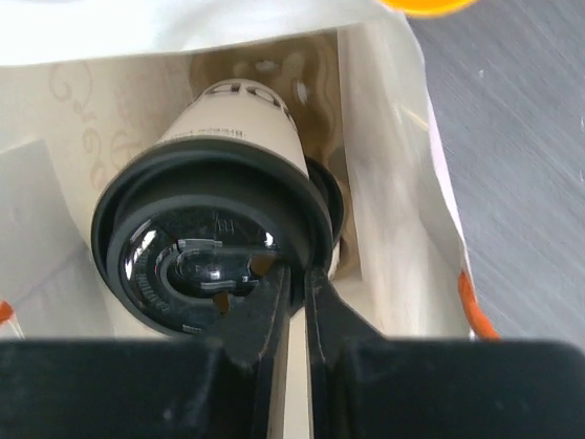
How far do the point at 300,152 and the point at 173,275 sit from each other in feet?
0.238

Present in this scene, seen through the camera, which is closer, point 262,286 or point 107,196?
point 262,286

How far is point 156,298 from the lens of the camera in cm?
15.0

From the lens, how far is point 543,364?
1.28 inches

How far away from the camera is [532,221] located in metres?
0.366

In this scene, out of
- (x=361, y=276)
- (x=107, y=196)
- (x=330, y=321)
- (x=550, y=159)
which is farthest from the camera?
(x=550, y=159)

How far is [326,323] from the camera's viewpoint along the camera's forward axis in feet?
0.288

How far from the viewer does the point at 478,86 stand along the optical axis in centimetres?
31.8

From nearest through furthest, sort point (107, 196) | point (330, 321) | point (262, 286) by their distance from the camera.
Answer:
point (330, 321) → point (262, 286) → point (107, 196)

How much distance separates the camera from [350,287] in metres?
0.316

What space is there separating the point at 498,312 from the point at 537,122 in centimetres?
19.7

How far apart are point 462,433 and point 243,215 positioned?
4.23 inches

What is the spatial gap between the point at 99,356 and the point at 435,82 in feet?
1.100

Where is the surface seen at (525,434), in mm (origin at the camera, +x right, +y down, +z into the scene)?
(17, 16, 29)

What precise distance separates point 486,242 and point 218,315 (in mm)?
308

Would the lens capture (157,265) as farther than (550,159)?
No

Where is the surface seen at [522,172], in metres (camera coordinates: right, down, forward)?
(0.198, -0.041, 0.346)

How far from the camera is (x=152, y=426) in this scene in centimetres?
3.1

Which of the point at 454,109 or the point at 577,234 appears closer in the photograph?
the point at 454,109

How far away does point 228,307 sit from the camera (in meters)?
0.154

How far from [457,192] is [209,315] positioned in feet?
0.909

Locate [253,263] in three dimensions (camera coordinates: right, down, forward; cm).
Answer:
(-1.4, 1.6, 14.5)

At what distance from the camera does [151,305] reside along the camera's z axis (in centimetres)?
15.1
